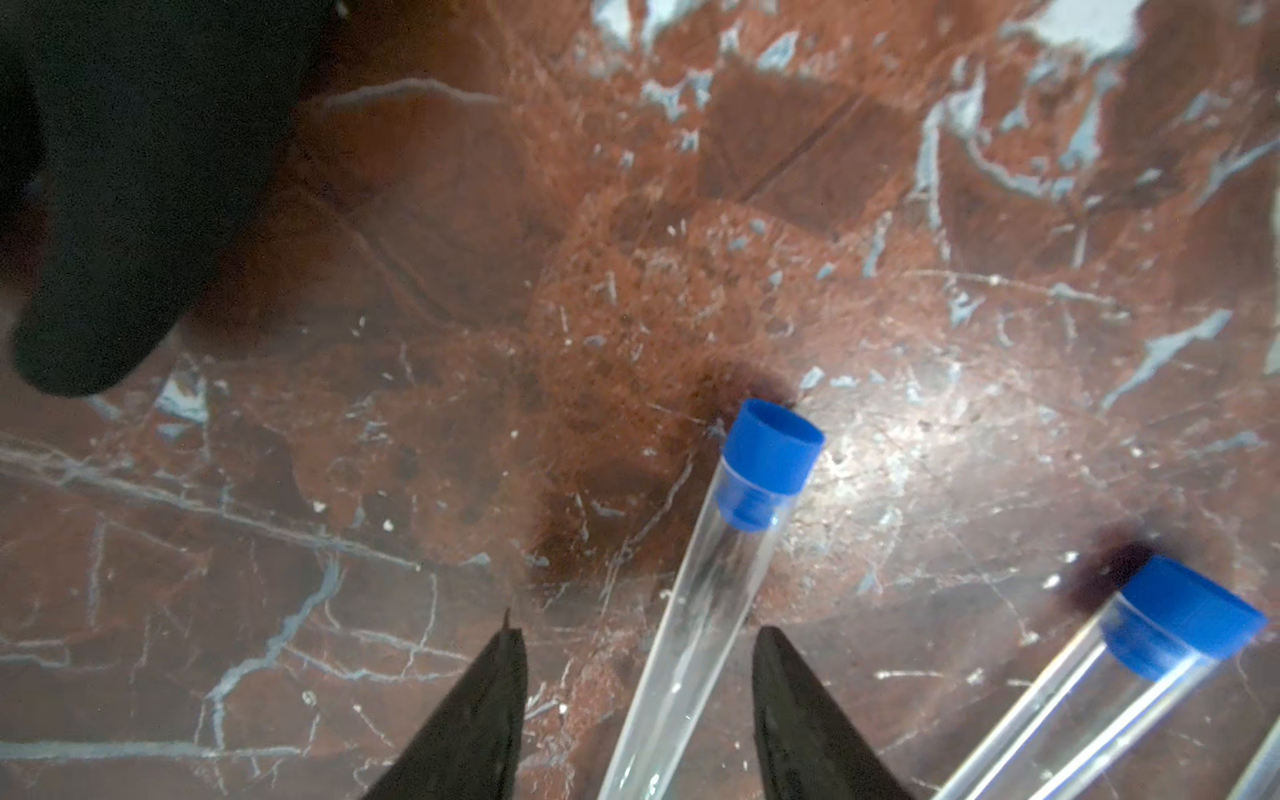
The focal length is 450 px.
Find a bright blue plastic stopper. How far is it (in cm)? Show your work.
Position in the image: (775, 443)
Edge pixels: (724, 449), (801, 488)
Apparent span = √((801 - 724)² + (488 - 449)²) = 86 px
Actual span ≈ 1.4 cm
Depth = focal length · actual span / apparent span = 450 · 1.4 / 86 = 7.3 cm
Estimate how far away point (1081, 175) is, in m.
0.07
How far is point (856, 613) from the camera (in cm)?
10.0
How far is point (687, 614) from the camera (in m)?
0.10
